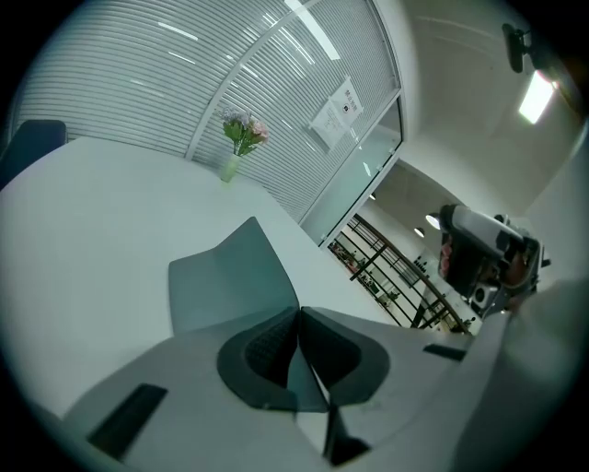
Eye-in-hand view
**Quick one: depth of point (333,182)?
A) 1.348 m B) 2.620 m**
A

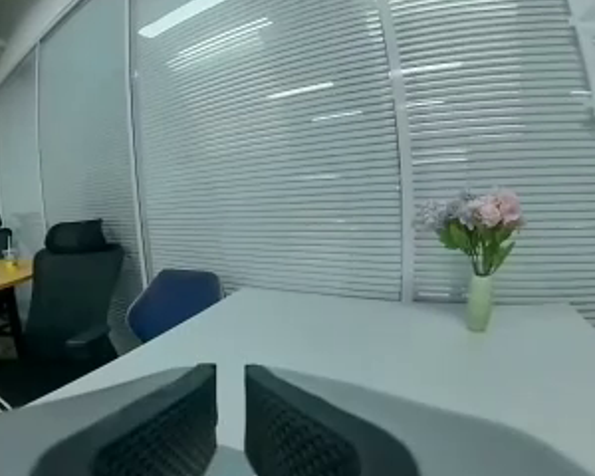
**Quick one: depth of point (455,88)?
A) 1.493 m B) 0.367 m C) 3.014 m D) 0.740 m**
D

